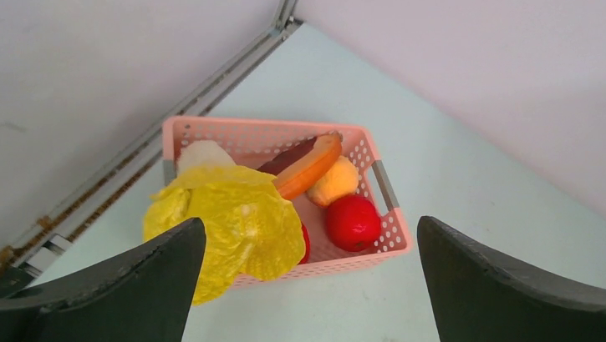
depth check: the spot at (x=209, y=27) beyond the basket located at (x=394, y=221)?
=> yes
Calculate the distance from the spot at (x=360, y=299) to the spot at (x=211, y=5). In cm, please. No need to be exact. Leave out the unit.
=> 47
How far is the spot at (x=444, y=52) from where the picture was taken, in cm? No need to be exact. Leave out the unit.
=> 72
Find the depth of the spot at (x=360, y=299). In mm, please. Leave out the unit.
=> 487
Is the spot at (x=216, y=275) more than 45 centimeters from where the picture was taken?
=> no
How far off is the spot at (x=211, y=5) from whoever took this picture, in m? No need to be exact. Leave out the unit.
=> 0.52
